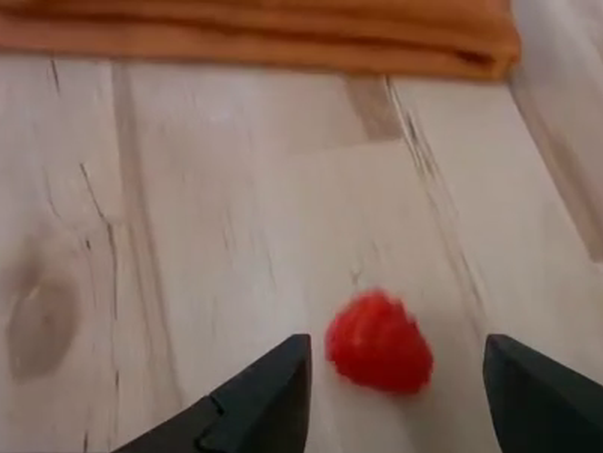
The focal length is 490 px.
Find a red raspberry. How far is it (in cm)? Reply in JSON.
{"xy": [378, 351], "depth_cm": 11.9}
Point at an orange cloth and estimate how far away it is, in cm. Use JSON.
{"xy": [451, 38], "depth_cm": 16.8}
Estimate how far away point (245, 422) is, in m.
0.066
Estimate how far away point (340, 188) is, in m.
0.149
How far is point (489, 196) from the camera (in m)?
0.154
